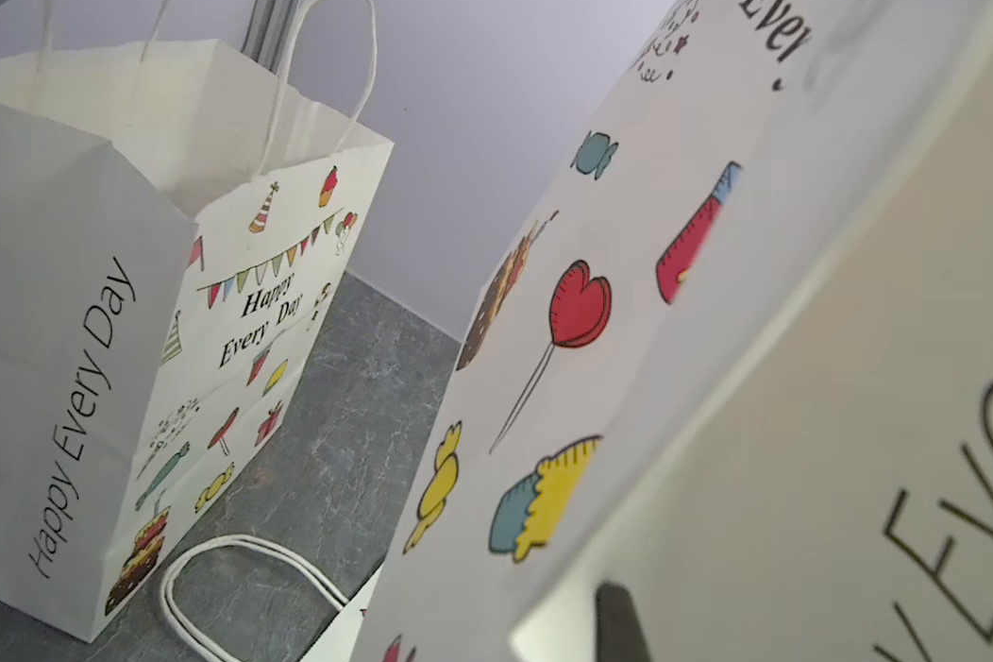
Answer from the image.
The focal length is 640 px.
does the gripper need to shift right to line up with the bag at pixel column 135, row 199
no
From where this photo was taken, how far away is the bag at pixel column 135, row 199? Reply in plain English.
The image puts the bag at pixel column 135, row 199 at a depth of 28.8cm.
